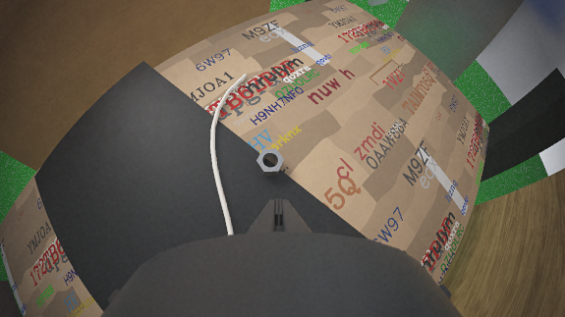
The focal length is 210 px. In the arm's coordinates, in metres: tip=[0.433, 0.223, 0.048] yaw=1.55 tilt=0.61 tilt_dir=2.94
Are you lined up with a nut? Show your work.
Nut: at (269, 155)
Where the gripper would land, going straight down: (268, 219)
Gap right in the image ≈ 0.002 m
Gap up in the image ≈ 0.068 m
Image right, in the arm's axes = (cos(yaw), sin(yaw)) = (cos(1.55), sin(1.55)) = (0.021, 1.000)
Image up, in the arm's axes = (-sin(yaw), cos(yaw)) = (-1.000, 0.021)
Move = gap right * image right + gap up * image up = 0.002 * (0.021, 1.000) + 0.068 * (-1.000, 0.021) = (-0.068, 0.003) m
Goal = tip + move = (0.433, 0.223) + (-0.068, 0.003) = (0.365, 0.226) m
Length of the move = sqrt((-0.068)^2 + 0.003^2) = 0.068 m
Lined up (within 0.02 m)? 0.068 >= 0.02, so no
